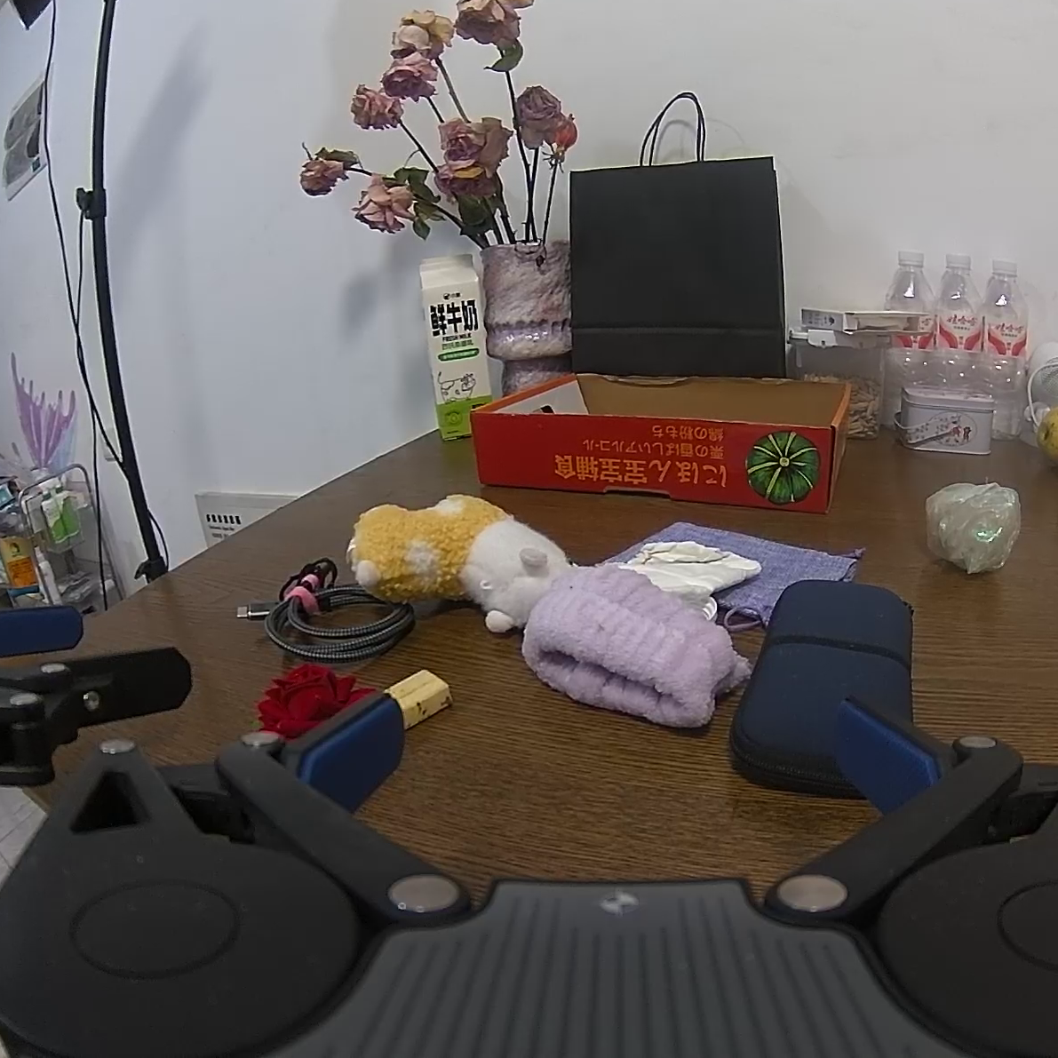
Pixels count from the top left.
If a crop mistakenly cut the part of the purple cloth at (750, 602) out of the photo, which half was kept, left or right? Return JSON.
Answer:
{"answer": "left"}
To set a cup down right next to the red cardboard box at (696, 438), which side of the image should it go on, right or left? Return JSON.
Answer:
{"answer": "right"}
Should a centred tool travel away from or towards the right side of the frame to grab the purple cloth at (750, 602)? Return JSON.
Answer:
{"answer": "towards"}
